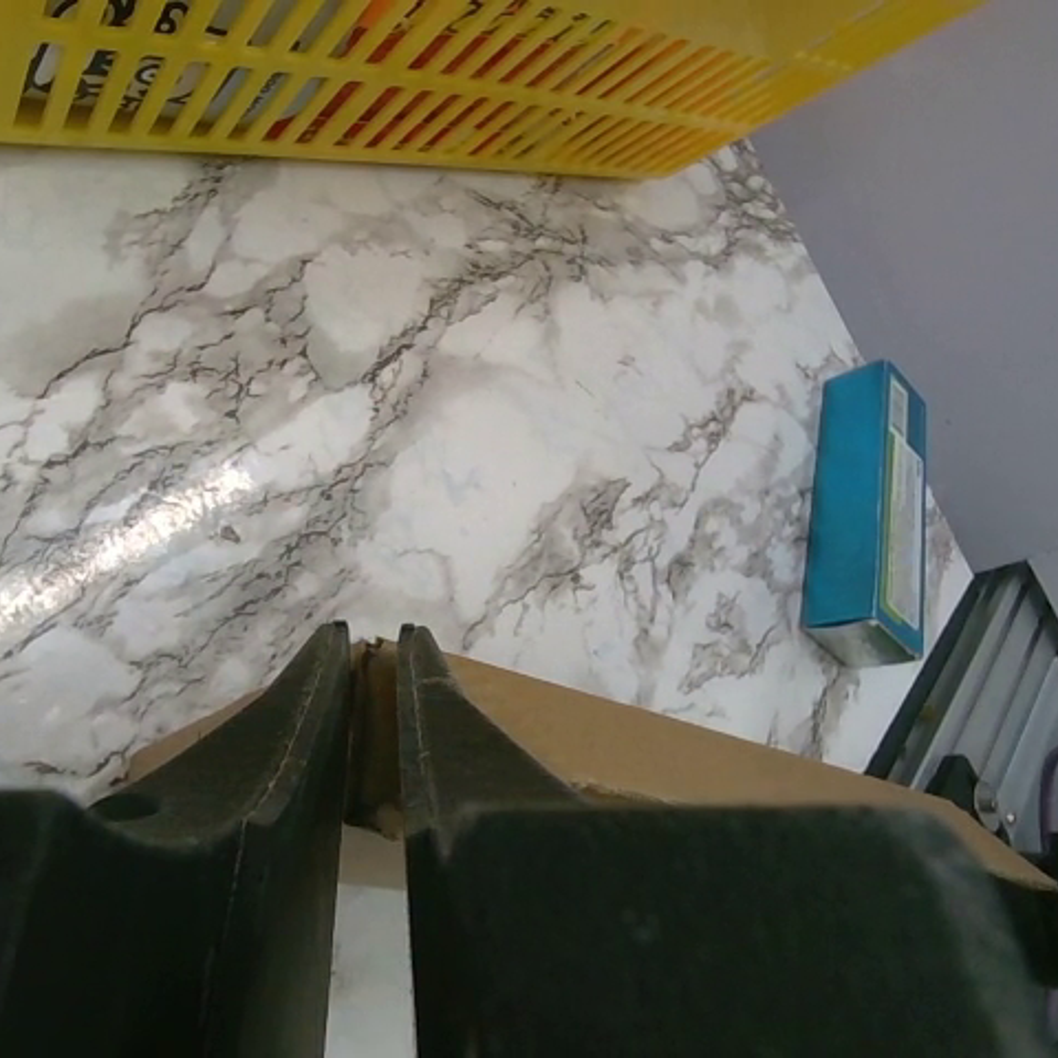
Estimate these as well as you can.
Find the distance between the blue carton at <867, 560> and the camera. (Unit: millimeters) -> The camera is 454 millimeters from the blue carton at <867, 560>.
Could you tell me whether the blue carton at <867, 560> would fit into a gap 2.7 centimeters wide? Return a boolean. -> False
